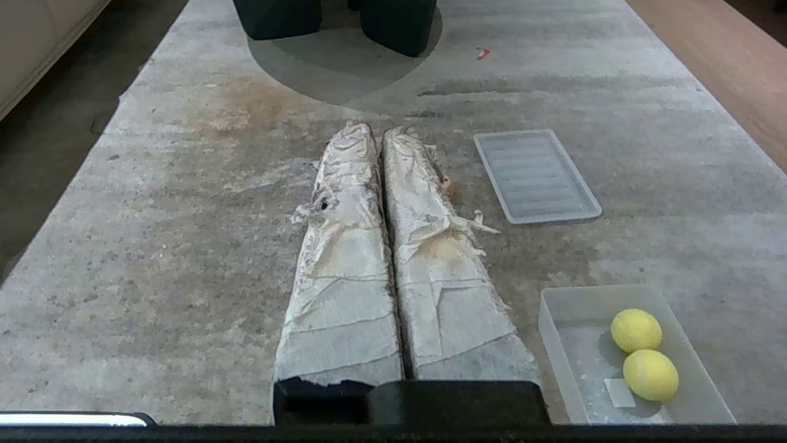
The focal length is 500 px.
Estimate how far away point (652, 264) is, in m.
0.874
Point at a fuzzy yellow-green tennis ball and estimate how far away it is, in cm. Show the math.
Location: (636, 331)
Endpoints: (632, 309), (639, 349)
Apparent size = √((639 - 632)² + (349 - 309)²) = 41 px
Real size ≈ 5.8 cm
Distance from the camera = focal length · real size / apparent size = 500 · 5.8 / 41 = 70.7 cm
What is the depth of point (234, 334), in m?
0.824
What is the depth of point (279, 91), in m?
1.360
